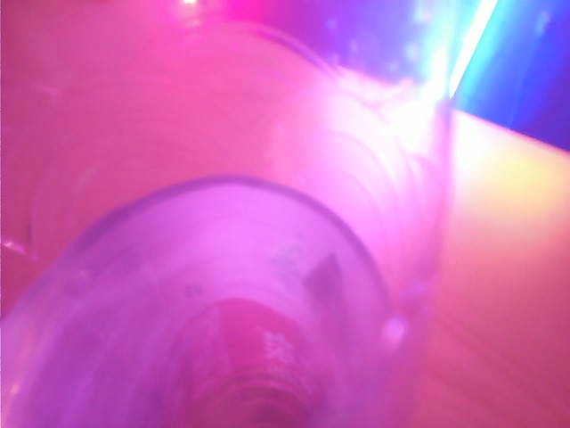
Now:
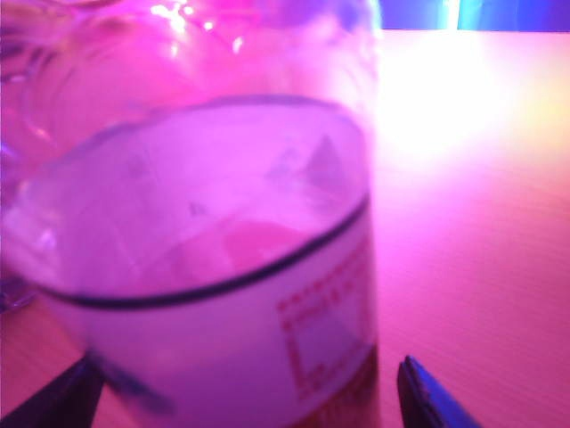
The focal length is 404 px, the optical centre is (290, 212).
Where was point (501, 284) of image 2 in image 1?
out of view
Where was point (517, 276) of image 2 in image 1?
out of view
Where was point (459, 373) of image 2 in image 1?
out of view
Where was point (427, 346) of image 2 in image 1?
out of view
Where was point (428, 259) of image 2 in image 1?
out of view
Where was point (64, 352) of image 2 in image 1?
out of view
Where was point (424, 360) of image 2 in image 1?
out of view
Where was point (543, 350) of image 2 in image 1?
out of view
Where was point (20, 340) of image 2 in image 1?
out of view
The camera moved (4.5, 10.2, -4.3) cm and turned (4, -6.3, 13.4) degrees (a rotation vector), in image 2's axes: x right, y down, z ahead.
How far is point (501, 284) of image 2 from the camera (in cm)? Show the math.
In image 1: out of view, so can't triangulate
Estimated depth ~ 20.6 cm
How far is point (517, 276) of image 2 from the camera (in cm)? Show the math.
In image 1: out of view, so can't triangulate
Estimated depth ~ 20.9 cm
